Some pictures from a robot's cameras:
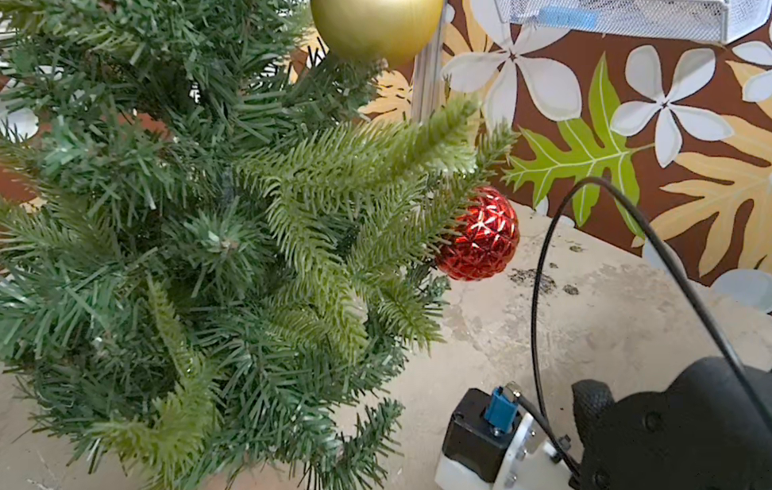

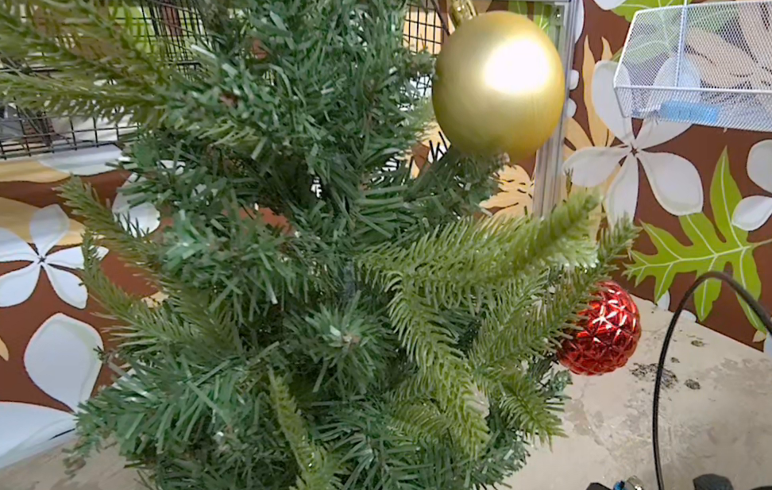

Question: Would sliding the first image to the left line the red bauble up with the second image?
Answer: No

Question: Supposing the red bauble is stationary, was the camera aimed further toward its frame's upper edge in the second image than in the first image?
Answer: Yes

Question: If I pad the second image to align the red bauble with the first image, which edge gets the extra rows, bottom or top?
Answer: Bottom

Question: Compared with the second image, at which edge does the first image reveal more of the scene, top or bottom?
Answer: Bottom

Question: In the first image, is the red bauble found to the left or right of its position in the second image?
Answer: Left

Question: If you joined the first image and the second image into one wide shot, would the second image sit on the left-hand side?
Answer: Yes

